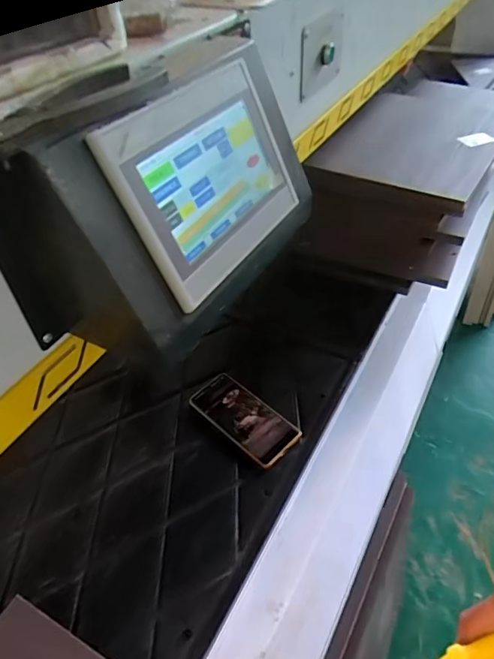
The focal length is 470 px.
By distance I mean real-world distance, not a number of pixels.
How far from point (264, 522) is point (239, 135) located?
0.451 metres

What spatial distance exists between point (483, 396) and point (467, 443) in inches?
9.01

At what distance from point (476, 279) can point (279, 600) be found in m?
1.693

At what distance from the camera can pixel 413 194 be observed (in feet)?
2.453

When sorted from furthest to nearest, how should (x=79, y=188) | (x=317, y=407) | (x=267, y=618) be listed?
(x=317, y=407) > (x=267, y=618) > (x=79, y=188)

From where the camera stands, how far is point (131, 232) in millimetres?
349

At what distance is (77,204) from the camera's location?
0.323 metres

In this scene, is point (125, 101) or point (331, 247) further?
point (331, 247)

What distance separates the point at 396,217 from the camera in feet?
2.553

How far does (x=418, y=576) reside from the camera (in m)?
1.300

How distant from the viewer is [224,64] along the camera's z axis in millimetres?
427

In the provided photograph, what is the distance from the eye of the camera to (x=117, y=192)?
1.102ft

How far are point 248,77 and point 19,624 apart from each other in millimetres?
606

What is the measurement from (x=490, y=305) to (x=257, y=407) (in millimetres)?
1726

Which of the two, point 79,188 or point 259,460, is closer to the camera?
point 79,188

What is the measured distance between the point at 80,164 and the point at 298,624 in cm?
55.3

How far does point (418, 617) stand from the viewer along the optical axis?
4.045 ft

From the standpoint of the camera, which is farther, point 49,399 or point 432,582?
point 432,582

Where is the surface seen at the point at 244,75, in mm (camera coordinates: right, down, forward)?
(-2, -236, 435)

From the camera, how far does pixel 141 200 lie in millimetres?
344

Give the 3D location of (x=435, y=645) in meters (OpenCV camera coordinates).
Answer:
(0.485, 0.813, 1.204)

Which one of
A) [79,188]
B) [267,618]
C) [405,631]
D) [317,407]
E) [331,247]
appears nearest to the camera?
[79,188]

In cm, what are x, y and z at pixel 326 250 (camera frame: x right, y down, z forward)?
(14.9, -14.7, 87.1)
